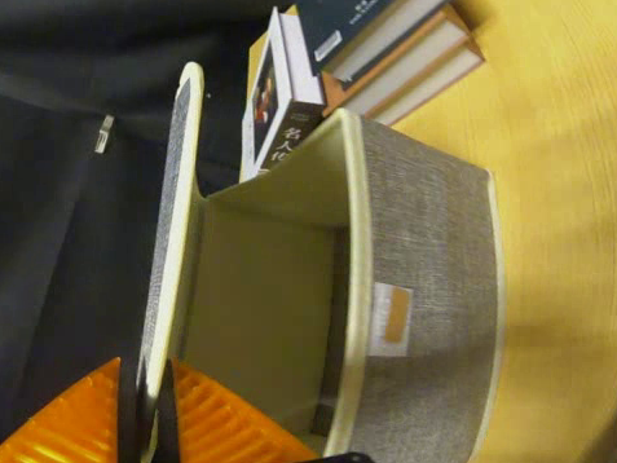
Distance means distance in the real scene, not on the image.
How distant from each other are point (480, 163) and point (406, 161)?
13.5 cm

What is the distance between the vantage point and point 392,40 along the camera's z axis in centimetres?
31.2

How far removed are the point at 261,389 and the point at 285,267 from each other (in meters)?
0.13

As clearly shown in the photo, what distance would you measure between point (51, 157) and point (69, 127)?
107mm

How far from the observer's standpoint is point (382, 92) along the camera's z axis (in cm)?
36.6

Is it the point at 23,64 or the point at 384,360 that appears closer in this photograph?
the point at 384,360

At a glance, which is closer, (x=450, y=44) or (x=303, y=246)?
(x=450, y=44)

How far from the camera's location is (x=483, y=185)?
30.0cm

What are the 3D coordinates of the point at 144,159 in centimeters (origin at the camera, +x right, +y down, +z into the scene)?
(-40.7, -20.7, 99.2)

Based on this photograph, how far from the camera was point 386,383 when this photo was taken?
0.19 meters

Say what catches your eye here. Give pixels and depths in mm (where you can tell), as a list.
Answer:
- table (602, 119)
- box (435, 273): 233 mm
- lid (173, 223)

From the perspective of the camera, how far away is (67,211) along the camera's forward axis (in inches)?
33.87

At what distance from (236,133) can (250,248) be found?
0.73 metres

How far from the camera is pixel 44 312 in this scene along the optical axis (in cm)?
78.6

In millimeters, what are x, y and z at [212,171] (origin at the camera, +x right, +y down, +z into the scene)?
(-246, -179, 1075)

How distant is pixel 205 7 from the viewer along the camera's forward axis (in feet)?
2.28

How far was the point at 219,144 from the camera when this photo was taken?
1.05 m
